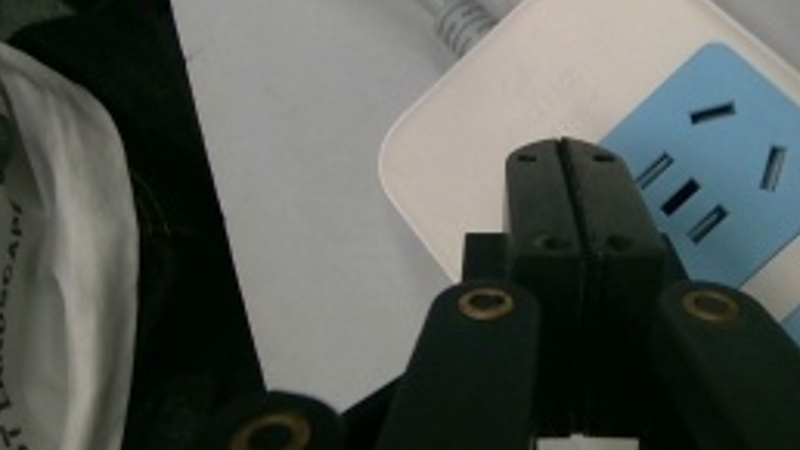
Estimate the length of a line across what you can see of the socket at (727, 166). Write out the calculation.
Actual span ≈ 3.3 cm
Endpoints: (658, 91), (793, 237)
Apparent span = √((793 - 658)² + (237 - 91)²) = 199 px
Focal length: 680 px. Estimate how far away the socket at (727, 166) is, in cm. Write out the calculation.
Distance = focal length × actual span / apparent span = 680 × 3.3 / 199 = 11.3 cm
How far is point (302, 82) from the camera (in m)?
0.184
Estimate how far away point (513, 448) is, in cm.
5.0
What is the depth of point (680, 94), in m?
0.120
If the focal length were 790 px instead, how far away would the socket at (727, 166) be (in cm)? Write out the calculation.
Distance = focal length × actual span / apparent span = 790 × 3.3 / 199 = 13.1 cm
